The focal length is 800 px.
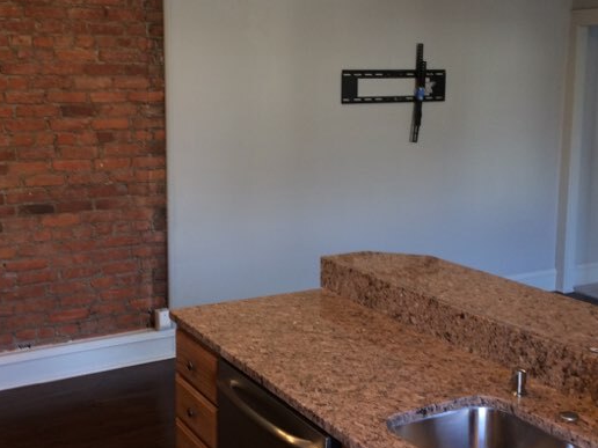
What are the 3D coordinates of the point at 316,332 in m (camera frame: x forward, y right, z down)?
(2.42, 0.05, 0.33)

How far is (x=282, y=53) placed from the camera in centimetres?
465

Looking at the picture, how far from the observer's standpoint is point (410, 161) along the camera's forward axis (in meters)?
5.32

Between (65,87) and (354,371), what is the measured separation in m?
2.55

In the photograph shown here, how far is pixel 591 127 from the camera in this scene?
6157 millimetres

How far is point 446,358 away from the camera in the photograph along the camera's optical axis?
2229mm

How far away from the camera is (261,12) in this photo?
453 cm

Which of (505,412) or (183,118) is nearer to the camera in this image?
(505,412)

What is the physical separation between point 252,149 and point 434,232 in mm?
1576

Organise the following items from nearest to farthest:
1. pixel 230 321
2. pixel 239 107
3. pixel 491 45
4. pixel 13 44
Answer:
pixel 230 321
pixel 13 44
pixel 239 107
pixel 491 45

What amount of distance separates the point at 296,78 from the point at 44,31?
1509 millimetres

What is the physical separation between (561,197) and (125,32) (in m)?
3.64

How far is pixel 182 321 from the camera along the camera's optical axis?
8.28ft

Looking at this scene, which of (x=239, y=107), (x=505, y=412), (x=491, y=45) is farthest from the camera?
(x=491, y=45)

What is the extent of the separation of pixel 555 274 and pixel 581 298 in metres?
0.27

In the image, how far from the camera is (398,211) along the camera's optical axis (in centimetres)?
533

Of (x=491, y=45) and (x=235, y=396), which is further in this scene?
(x=491, y=45)

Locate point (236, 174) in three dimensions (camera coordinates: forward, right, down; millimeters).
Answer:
(4615, -362, -291)

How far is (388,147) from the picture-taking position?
205 inches

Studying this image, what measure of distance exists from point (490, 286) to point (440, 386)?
0.58 m

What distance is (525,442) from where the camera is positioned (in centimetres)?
189

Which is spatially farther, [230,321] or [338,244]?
[338,244]

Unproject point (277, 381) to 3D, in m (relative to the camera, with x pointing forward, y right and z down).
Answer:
(2.04, -0.06, 0.40)
